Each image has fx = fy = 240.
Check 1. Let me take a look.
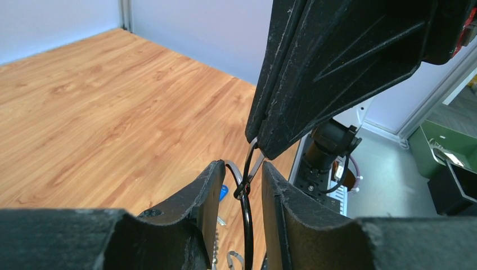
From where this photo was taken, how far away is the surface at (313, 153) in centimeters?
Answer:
roughly 53.3 cm
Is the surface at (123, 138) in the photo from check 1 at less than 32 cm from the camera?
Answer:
no
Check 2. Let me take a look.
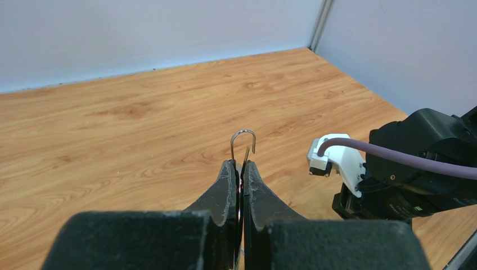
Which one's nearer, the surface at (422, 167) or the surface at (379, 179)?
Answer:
the surface at (422, 167)
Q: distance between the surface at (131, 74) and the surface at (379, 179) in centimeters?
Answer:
roughly 62.4 cm
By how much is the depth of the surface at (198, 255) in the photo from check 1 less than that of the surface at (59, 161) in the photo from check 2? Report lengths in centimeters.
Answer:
34.6 cm
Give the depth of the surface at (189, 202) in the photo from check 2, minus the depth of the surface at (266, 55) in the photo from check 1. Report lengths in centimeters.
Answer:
30.1 cm
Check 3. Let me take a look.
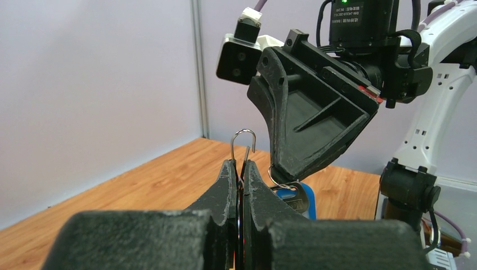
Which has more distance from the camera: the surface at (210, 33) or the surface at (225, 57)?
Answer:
the surface at (210, 33)
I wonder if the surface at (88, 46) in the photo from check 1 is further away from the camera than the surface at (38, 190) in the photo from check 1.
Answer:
yes
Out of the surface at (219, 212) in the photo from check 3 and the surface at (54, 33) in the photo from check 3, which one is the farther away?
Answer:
the surface at (54, 33) in the photo from check 3
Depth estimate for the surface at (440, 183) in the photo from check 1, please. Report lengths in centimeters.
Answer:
roughly 57.5 cm
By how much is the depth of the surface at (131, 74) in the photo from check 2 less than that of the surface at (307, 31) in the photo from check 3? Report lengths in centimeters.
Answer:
13.2 cm
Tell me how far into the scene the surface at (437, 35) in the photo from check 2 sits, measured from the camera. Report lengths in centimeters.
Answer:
roughly 63.5 cm
